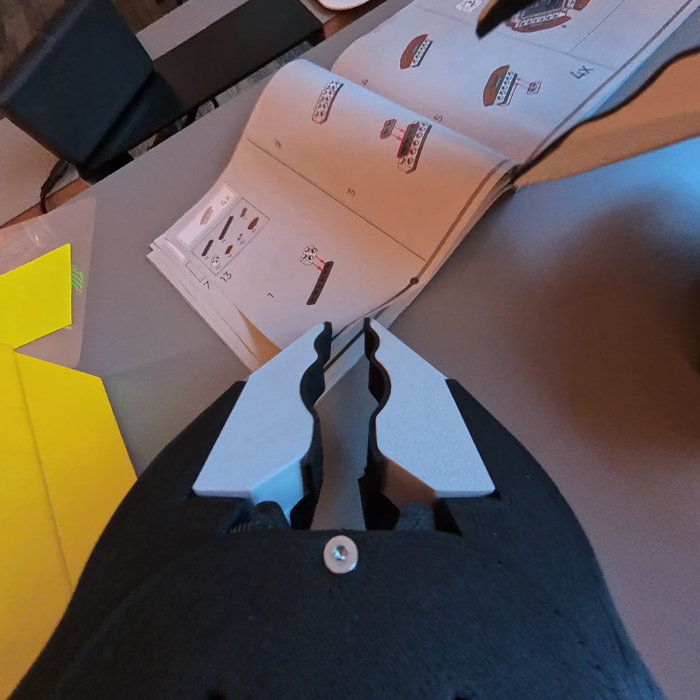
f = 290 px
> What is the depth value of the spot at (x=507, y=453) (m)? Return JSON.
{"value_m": 0.07}
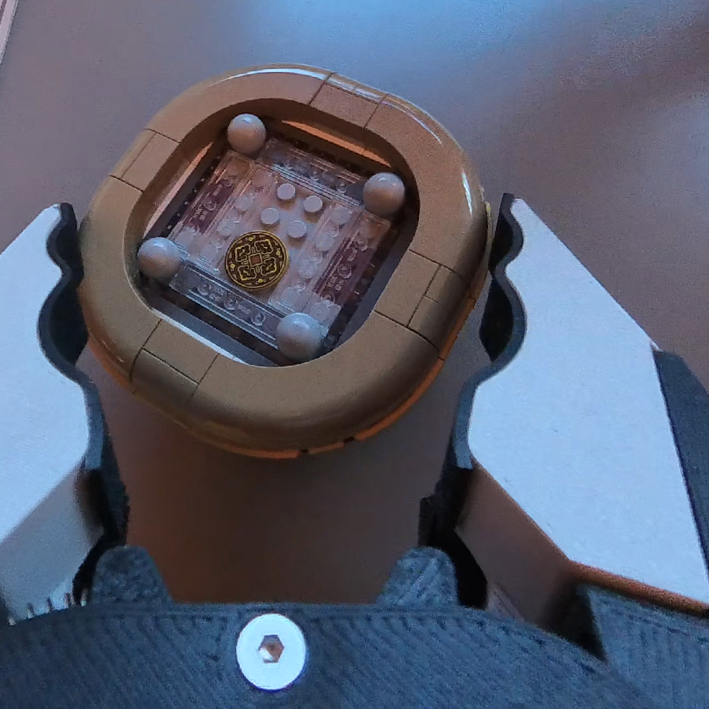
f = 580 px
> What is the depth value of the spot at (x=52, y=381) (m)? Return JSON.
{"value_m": 0.08}
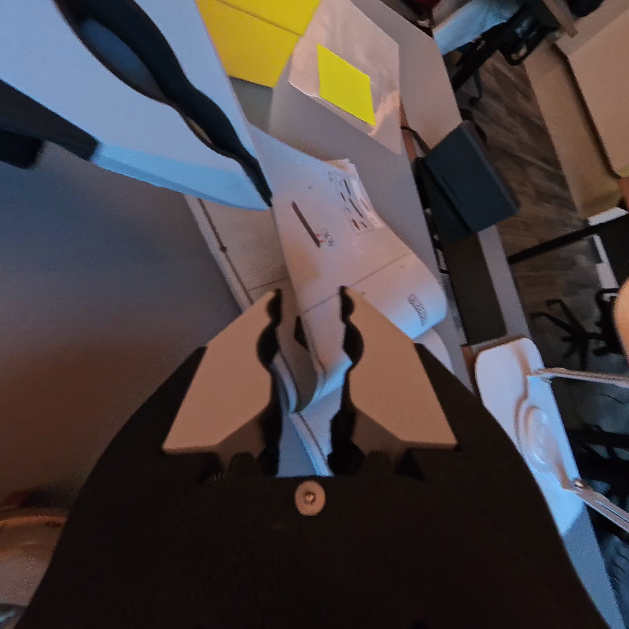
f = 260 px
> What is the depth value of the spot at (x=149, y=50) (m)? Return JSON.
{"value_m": 0.08}
